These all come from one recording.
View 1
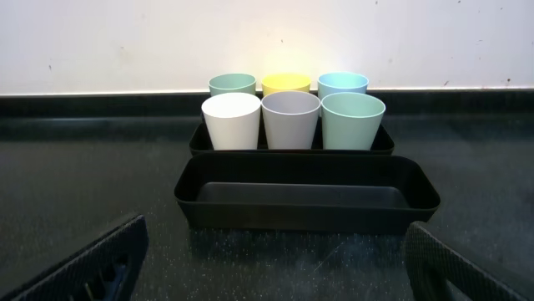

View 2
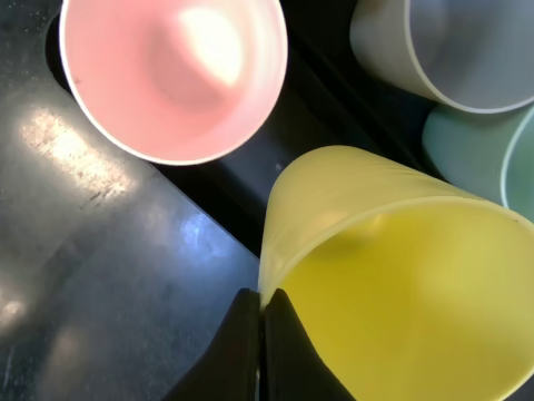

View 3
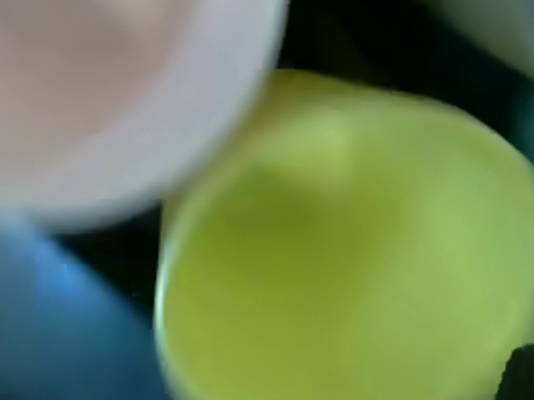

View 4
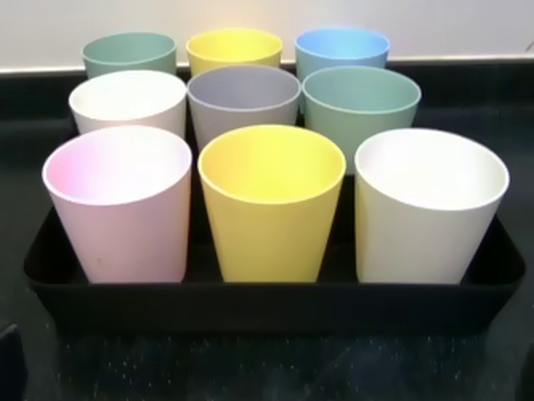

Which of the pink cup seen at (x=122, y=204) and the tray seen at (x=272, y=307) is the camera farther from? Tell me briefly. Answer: The farther one is the tray.
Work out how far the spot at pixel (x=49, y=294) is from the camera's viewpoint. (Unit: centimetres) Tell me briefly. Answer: Around 26.2 cm.
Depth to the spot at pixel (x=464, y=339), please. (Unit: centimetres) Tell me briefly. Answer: 28.6 cm or so.
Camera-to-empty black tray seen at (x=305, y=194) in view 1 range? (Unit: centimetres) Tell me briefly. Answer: Estimated at 33.1 cm.
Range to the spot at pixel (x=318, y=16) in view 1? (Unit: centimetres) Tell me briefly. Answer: Estimated at 41.8 cm.
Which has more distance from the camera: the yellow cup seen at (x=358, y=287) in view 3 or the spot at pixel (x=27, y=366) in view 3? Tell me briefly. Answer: It's the spot at pixel (x=27, y=366) in view 3.
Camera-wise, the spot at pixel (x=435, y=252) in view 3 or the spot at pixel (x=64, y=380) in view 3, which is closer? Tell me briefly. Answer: The spot at pixel (x=435, y=252) in view 3.
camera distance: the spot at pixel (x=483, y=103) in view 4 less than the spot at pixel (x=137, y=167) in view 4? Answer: No.
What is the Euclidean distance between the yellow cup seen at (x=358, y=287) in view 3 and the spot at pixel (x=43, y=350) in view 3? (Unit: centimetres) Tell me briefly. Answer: roughly 11.7 cm
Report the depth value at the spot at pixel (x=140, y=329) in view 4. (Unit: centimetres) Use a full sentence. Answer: The spot at pixel (x=140, y=329) in view 4 sits about 28.4 cm away.
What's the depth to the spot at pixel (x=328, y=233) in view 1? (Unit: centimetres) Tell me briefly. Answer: 27.9 cm, roughly.
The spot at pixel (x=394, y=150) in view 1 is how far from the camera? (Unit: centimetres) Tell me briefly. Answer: Close to 39.9 cm.
